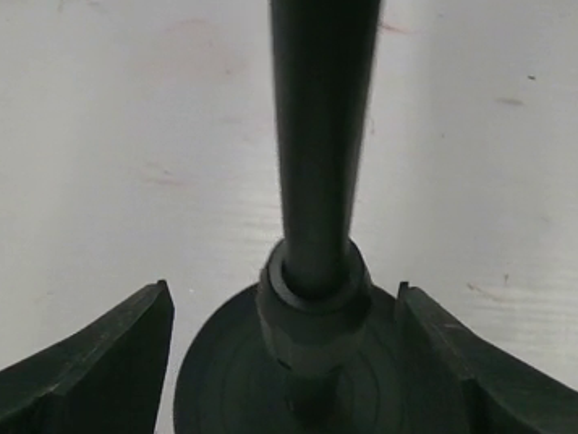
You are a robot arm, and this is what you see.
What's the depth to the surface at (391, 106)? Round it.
Approximately 31 cm.
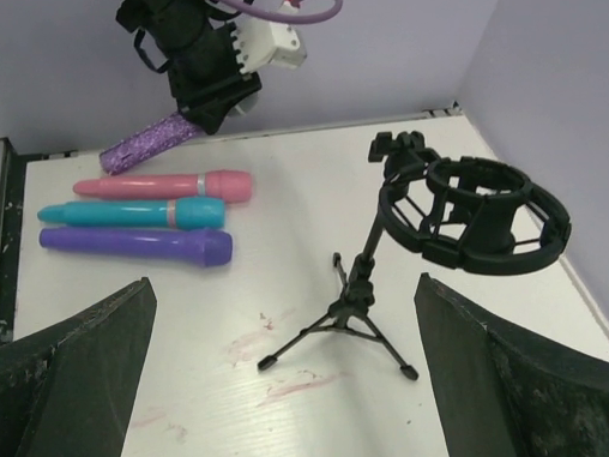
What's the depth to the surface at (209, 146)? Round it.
Approximately 72 cm.
